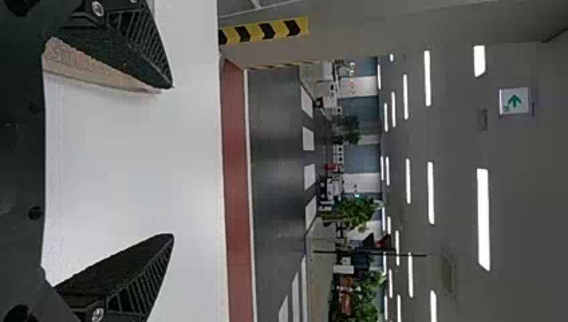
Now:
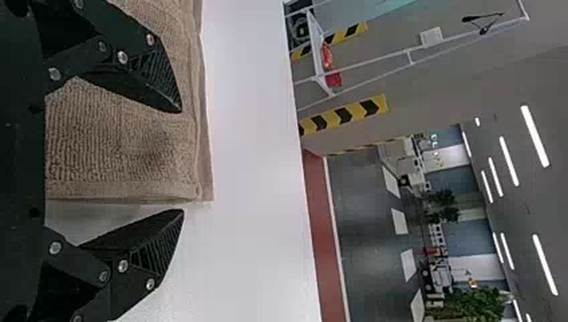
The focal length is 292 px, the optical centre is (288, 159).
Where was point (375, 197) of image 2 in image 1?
[290, 115]
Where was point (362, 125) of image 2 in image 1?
[283, 44]
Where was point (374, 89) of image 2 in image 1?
[299, 9]
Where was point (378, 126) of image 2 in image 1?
[298, 48]
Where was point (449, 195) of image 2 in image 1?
[355, 120]
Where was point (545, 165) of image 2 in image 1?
[428, 104]
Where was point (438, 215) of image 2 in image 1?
[343, 137]
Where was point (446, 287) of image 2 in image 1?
[336, 196]
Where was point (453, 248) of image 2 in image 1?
[349, 166]
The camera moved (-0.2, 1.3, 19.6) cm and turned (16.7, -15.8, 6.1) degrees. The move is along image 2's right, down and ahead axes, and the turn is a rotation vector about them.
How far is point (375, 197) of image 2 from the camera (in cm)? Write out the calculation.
Match in image 1: (290, 115)
Lens distortion: small
Corrected for the turn = (290, 115) rotated by (-16.7, 15.8, -6.1) degrees = (373, 197)
Parallax in x = 373 - 375 = -2 px, too small to triangulate
Estimated depth ~ 491.6 cm
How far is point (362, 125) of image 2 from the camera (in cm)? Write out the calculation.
Match in image 1: (283, 44)
Lens distortion: small
Corrected for the turn = (283, 44) rotated by (-16.7, 15.8, -6.1) degrees = (356, 130)
Parallax in x = 356 - 362 = -6 px, too small to triangulate
Estimated depth ~ 220.8 cm
